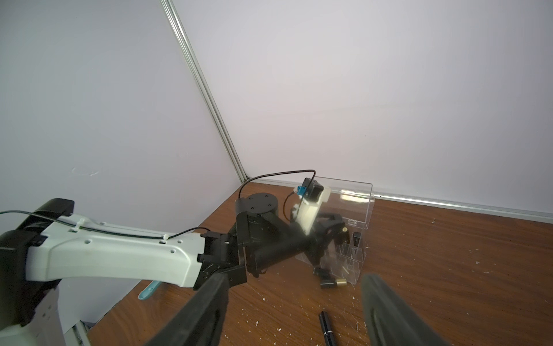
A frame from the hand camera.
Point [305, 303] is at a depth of 0.459 m.
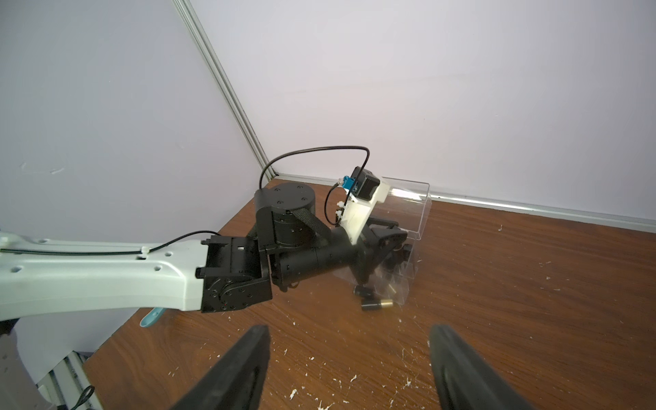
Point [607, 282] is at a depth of 0.404 m.
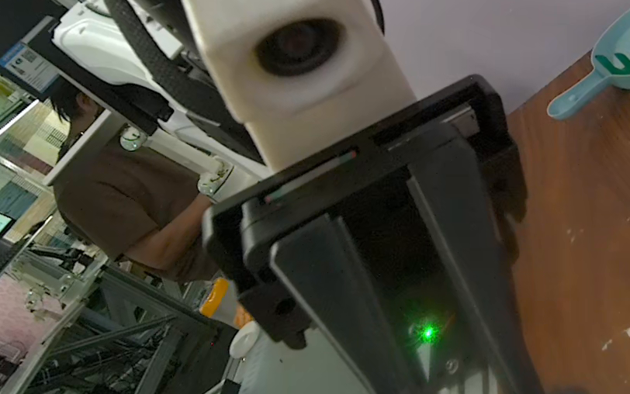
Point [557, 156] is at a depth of 0.570 m.
